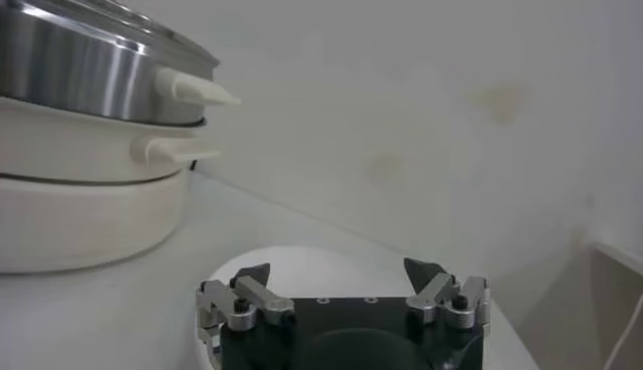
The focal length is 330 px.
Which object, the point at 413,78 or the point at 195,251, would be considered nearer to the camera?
the point at 195,251

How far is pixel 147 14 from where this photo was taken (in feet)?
2.140

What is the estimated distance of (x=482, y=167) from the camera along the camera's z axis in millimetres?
591

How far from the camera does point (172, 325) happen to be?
0.933 ft

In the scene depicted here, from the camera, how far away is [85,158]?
0.268m

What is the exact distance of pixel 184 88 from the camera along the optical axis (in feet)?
0.919

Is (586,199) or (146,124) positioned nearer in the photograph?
(146,124)

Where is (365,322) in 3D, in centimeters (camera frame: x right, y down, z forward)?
(1.7, 5.7, 14.3)

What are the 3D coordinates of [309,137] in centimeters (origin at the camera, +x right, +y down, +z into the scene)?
(-2.9, -9.8, 63.7)

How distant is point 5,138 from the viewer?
9.33 inches

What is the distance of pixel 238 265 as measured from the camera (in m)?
0.357

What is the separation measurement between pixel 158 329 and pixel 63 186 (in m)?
0.140

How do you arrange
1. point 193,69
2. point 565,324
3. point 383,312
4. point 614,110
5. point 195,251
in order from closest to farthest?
1. point 383,312
2. point 193,69
3. point 195,251
4. point 614,110
5. point 565,324

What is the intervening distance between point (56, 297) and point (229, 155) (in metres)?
0.431

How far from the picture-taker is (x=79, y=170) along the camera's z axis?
0.270 metres

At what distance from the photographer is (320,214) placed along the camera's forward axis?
0.667m

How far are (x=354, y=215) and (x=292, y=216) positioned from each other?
0.120 metres

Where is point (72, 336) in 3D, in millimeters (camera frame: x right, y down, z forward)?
(-186, 108, 243)

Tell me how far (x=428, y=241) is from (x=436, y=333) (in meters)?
0.524

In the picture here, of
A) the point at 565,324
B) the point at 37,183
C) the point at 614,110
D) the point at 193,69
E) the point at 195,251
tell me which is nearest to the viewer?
the point at 37,183

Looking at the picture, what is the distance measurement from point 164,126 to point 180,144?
21 millimetres

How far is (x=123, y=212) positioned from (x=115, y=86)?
0.116 metres

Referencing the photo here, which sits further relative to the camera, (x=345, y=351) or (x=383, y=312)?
(x=383, y=312)
